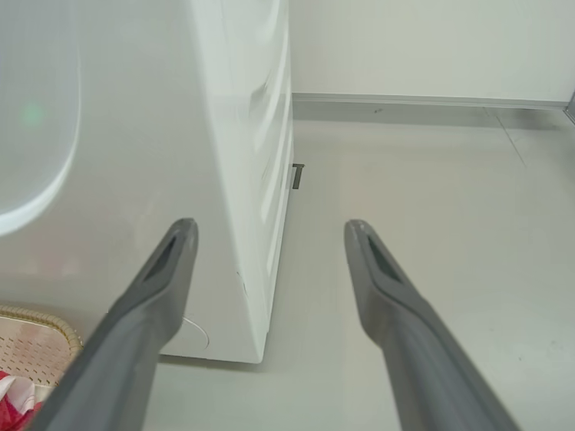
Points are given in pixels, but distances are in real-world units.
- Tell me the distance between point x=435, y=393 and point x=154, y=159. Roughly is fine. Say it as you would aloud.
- Two hundred five millimetres
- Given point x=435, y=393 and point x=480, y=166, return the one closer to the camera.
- Point x=435, y=393
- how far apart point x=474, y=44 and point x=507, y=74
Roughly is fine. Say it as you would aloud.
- Ninety-five millimetres
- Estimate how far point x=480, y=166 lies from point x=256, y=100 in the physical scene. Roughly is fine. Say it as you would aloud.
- Five hundred sixty-three millimetres
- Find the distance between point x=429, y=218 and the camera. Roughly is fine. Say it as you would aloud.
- Six hundred thirty-two millimetres
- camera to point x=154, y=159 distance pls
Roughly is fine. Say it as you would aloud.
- Two hundred twenty-eight millimetres
